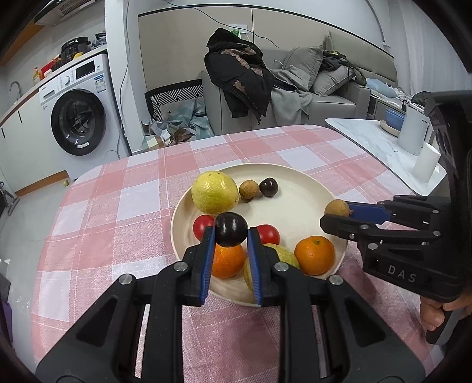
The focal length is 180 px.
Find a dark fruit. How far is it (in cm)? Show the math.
Location: (230, 225)
Opposite edges: (229, 211), (232, 246)
Apparent size = sqrt((232 - 229)^2 + (246 - 211)^2) = 35 px
Real size ≈ 2.4 cm
Distance = focal length * real size / apparent size = 180 * 2.4 / 35 = 12.3 cm
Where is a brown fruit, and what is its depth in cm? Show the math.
Location: (250, 188)
Opposite edges: (243, 181), (253, 196)
Apparent size = sqrt((253 - 243)^2 + (196 - 181)^2) = 18 px
Real size ≈ 2.3 cm
Distance = focal length * real size / apparent size = 180 * 2.3 / 18 = 23.0 cm
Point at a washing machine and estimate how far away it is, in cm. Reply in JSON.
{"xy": [99, 136], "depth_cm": 93.4}
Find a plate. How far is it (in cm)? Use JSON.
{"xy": [295, 210], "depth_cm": 22.2}
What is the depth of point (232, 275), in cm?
15.2
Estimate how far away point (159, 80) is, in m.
1.41
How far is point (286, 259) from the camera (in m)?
0.13
